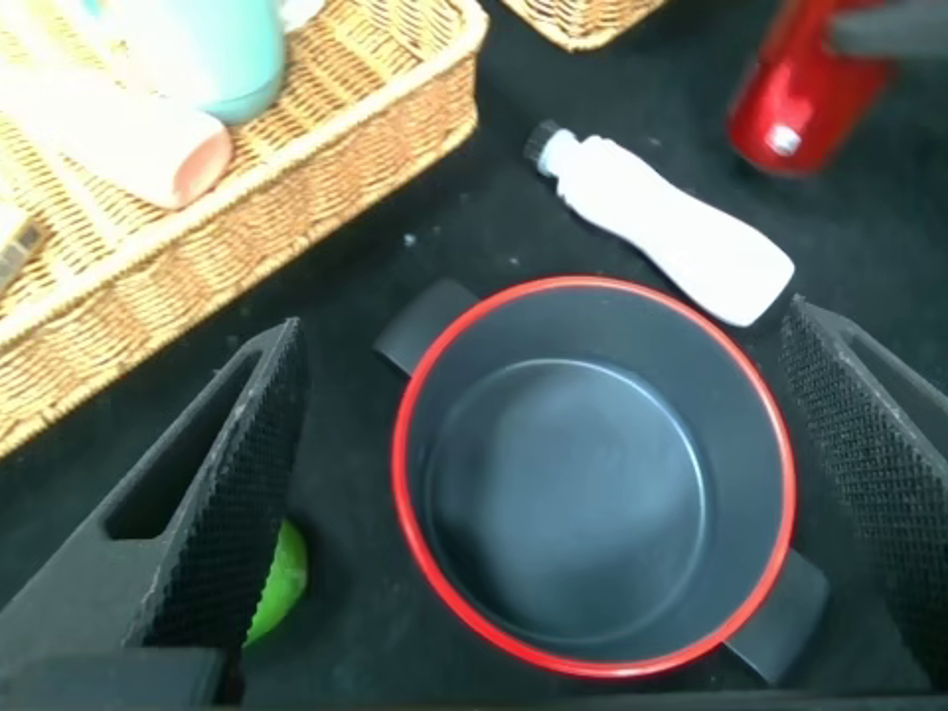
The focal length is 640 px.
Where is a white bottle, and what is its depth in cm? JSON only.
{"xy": [731, 269], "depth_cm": 30.8}
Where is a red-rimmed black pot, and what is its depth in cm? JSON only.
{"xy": [595, 465], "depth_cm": 29.8}
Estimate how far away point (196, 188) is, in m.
0.322
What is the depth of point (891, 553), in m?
0.093
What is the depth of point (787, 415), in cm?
31.5
